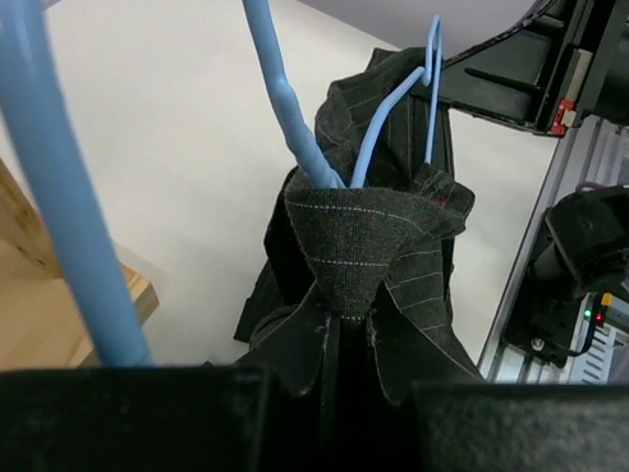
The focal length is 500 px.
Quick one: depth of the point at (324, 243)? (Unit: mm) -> 107 mm
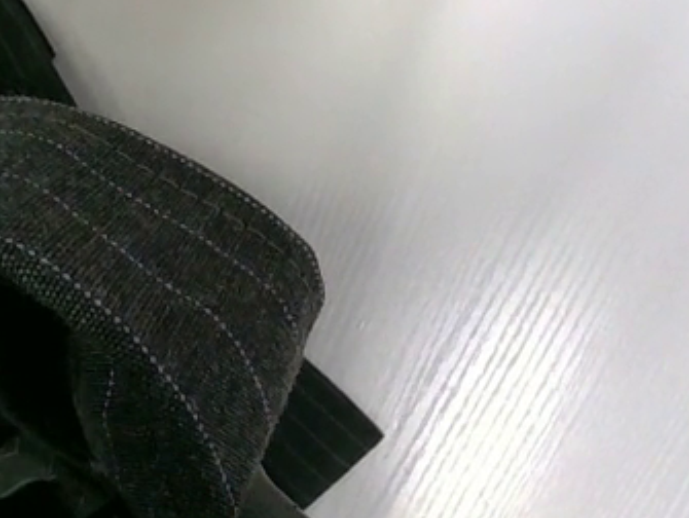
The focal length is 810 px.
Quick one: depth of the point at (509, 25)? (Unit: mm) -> 342 mm
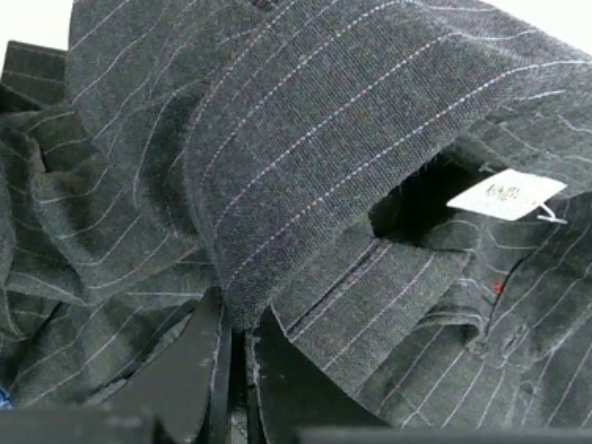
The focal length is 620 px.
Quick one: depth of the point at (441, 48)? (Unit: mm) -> 107 mm
